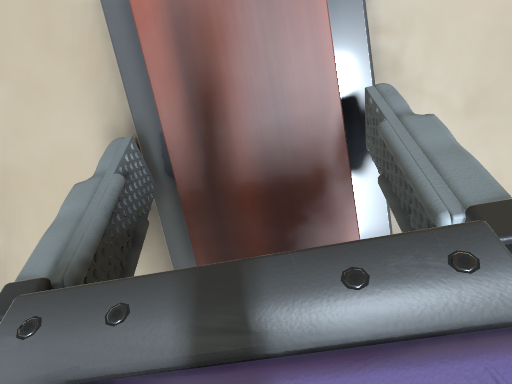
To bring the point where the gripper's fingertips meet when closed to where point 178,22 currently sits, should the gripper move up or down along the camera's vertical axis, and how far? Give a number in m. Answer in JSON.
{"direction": "up", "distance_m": 0.049}

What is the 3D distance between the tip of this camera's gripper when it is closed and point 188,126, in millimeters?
30

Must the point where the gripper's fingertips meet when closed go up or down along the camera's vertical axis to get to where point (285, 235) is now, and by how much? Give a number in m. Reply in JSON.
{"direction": "down", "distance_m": 0.042}

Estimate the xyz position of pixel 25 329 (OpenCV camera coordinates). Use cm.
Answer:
(-4.3, 2.6, 6.7)

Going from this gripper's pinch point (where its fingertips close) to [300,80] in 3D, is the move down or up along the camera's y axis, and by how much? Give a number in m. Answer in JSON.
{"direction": "up", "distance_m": 0.026}

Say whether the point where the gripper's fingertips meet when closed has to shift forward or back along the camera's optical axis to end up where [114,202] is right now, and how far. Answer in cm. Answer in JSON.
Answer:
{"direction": "back", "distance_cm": 3.4}

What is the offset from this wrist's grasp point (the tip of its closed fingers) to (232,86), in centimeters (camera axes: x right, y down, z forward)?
(-0.8, -2.4, 0.2)

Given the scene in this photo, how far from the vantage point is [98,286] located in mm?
72

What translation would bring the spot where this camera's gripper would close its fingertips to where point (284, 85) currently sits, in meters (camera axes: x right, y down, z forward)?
(0.014, -0.024, 0.001)

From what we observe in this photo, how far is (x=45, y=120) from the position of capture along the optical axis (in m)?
0.193

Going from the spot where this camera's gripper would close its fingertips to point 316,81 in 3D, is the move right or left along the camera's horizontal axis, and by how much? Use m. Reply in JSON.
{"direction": "right", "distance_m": 0.028}

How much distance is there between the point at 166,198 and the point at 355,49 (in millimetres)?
118

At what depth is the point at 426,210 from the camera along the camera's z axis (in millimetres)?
87

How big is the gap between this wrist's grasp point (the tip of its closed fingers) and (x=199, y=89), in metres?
0.032

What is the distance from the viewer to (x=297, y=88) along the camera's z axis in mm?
153

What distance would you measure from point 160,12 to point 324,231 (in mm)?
119

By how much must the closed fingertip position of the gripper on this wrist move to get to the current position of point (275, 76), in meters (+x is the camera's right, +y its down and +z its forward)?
(0.010, -0.028, 0.000)

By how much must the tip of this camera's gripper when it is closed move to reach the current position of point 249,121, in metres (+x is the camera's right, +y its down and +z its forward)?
(-0.001, -0.009, 0.005)

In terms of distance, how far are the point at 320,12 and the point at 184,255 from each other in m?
0.135

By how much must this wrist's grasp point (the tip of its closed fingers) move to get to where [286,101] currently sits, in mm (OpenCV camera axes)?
(15, -17, 2)
